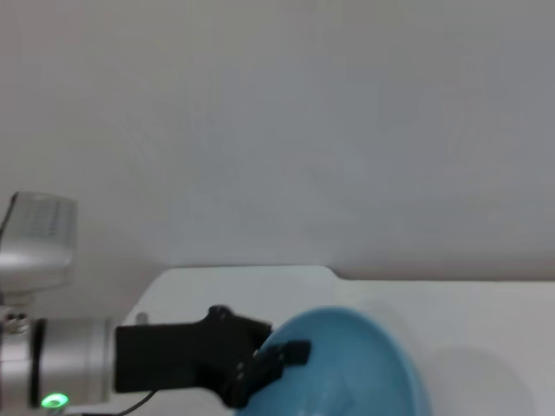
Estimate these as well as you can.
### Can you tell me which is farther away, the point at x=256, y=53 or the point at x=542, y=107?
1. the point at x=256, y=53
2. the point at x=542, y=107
1

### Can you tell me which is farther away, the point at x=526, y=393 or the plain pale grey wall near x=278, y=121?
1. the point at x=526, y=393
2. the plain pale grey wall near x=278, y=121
2

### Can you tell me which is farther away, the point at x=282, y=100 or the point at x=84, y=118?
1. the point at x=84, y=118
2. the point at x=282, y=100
1

